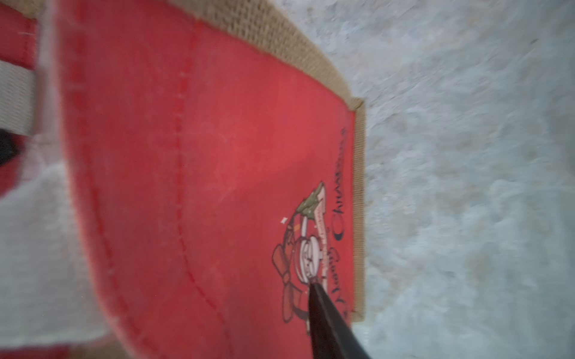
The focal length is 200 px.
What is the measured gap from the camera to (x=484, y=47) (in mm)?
305

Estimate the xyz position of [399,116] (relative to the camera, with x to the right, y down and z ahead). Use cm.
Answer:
(18.7, -8.9, 30.5)

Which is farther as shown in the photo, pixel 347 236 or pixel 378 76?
pixel 378 76

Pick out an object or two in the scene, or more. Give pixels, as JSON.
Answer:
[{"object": "red panel", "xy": [202, 155]}]

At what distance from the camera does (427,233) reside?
272mm

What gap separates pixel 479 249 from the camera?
10.29 inches

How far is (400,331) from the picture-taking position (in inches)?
10.14

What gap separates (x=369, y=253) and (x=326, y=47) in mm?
315

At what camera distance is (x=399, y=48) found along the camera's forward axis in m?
0.324

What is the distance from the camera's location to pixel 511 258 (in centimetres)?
25.5

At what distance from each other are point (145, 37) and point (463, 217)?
0.368 meters

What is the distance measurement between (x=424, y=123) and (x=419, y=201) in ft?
0.362

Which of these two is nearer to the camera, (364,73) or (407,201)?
(407,201)

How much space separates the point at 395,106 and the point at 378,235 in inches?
7.24

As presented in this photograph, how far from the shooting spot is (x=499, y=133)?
11.08 inches

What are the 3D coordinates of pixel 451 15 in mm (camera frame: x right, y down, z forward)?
(281, -246, 322)

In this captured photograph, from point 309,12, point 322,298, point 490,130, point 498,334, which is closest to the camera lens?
point 322,298

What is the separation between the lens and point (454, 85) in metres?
0.302
